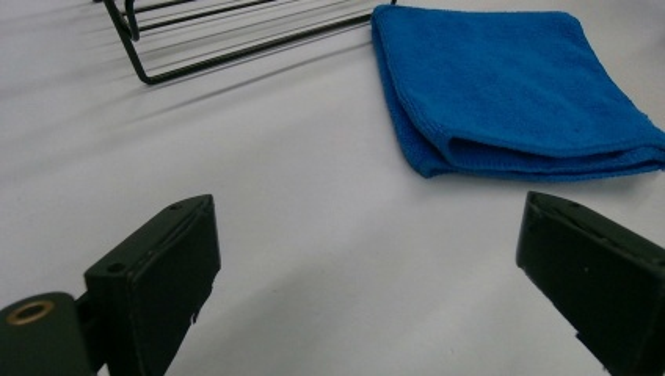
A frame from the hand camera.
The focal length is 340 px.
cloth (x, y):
(510, 86)
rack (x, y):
(236, 39)
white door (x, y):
no white door in view
